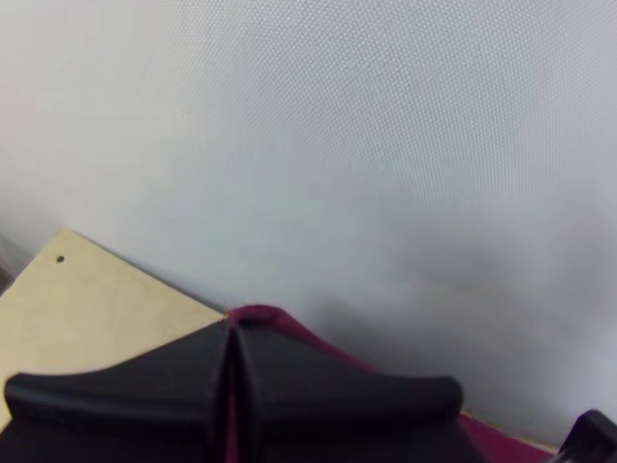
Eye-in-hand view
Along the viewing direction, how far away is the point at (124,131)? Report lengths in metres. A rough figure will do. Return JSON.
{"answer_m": 0.13}

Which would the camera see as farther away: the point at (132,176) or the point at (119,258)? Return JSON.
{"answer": "point at (119,258)"}

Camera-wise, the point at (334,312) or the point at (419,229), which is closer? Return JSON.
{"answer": "point at (419,229)"}

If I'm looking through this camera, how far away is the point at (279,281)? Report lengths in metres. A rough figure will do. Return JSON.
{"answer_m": 0.18}

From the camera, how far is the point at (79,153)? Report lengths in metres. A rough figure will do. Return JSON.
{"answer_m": 0.15}

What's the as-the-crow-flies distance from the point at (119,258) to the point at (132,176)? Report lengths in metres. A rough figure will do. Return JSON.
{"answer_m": 0.10}

